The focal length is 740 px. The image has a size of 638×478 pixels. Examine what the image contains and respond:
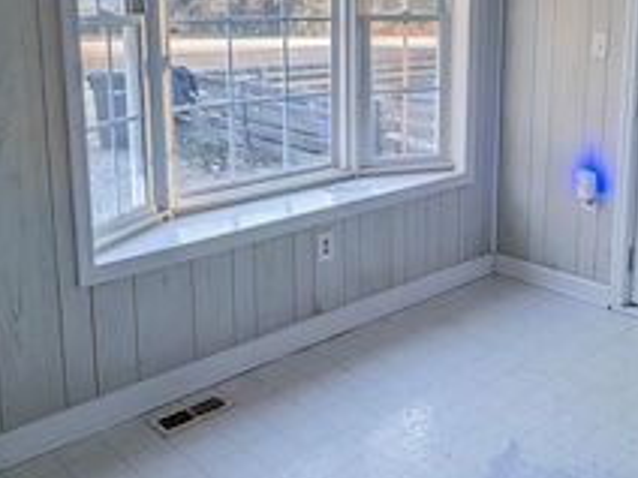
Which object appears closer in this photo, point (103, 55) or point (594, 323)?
point (103, 55)

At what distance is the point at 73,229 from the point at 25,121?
14.8 inches

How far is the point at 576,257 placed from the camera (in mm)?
3527

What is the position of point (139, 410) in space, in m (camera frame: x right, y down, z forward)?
(-0.60, 0.56, 2.73)

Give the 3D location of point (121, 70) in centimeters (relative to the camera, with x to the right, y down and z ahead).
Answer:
(-72, -65, 275)

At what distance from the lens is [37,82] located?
7.31 ft

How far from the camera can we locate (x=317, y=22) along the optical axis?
10.7 ft

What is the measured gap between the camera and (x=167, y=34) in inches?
111

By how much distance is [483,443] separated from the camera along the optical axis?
2.49m

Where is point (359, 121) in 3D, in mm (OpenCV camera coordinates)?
(210, -589, 3523)

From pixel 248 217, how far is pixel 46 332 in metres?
0.87

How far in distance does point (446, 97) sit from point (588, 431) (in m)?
1.77

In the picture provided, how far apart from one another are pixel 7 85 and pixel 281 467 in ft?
4.63

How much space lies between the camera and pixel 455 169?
3.66 m

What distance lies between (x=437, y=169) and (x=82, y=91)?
1.91 meters

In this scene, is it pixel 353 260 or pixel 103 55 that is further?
pixel 353 260

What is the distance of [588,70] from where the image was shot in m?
3.23

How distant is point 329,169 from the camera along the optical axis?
3.55 metres

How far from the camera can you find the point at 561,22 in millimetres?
3288

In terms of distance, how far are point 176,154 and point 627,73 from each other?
6.45ft
